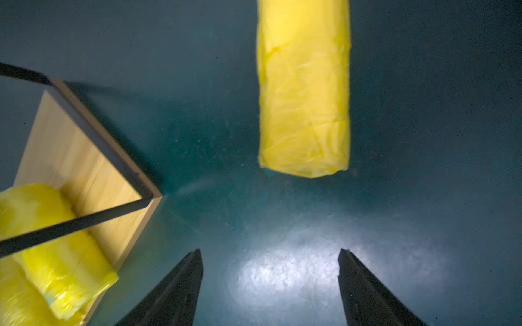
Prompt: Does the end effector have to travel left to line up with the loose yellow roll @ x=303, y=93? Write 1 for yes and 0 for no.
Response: 0

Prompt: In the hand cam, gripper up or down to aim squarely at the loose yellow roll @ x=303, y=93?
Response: up

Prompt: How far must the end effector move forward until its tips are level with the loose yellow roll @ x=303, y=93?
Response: 1.8 inches

